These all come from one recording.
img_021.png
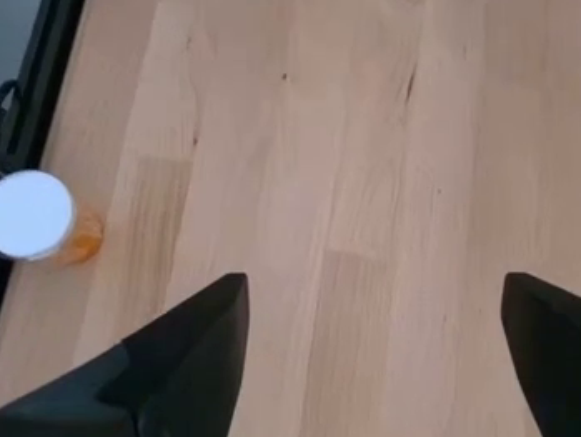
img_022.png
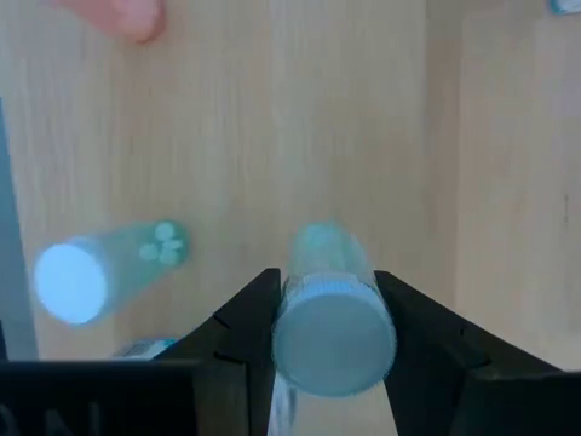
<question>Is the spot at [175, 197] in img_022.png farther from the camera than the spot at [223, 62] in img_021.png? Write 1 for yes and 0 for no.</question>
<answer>0</answer>
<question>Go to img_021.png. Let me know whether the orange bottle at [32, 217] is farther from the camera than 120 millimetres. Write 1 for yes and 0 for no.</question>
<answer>1</answer>
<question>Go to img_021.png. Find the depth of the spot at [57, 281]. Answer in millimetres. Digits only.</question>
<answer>347</answer>
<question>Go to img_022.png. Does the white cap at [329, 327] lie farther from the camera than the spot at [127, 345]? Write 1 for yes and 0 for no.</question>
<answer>0</answer>
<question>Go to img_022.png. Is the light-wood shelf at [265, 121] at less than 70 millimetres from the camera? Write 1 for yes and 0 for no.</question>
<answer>0</answer>
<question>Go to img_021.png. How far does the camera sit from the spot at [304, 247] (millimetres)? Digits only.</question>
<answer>353</answer>
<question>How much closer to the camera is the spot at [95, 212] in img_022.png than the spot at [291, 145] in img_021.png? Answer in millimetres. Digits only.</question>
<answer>180</answer>
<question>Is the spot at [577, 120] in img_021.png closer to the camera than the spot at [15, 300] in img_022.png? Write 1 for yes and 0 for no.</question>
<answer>1</answer>
